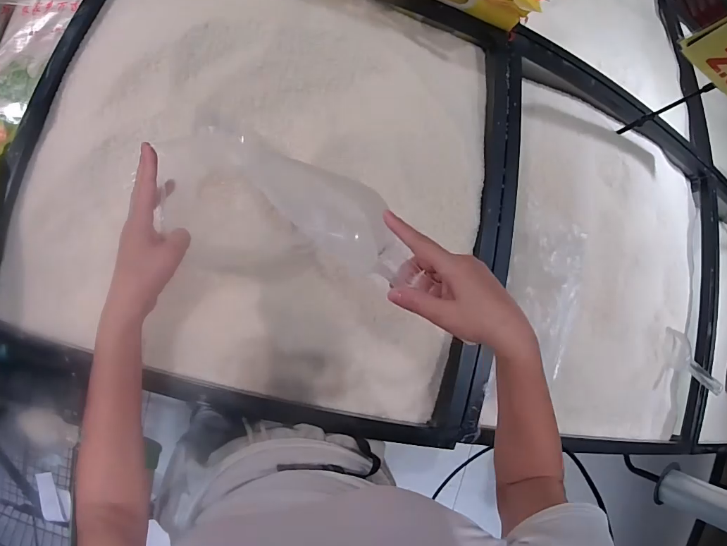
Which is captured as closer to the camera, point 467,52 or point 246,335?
point 246,335

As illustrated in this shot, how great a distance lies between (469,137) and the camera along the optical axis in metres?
0.761

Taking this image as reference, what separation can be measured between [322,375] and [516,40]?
77.1 cm

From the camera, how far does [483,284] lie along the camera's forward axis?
380 millimetres

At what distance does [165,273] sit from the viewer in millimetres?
361

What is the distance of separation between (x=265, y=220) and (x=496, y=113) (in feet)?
1.571

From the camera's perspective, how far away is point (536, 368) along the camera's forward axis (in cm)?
38.2

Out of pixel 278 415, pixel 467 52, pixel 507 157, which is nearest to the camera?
pixel 278 415

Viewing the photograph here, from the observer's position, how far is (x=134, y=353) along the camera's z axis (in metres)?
0.355

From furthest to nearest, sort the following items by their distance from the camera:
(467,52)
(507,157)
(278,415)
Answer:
1. (467,52)
2. (507,157)
3. (278,415)

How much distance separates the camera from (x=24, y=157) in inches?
20.04

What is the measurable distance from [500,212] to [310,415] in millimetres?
454

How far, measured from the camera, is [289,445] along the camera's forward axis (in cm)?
48.0

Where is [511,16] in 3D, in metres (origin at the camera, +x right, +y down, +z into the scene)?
(0.329, -0.534, 0.762)

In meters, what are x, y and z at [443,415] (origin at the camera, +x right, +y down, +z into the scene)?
(0.135, 0.230, 0.678)

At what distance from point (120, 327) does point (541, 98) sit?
37.13 inches

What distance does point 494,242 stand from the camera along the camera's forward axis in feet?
2.322

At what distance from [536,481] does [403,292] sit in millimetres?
236

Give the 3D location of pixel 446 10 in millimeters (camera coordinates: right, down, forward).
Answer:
(189, -534, 766)

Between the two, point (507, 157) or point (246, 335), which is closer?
point (246, 335)

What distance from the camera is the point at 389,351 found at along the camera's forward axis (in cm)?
67.6

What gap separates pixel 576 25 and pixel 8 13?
1.482 meters
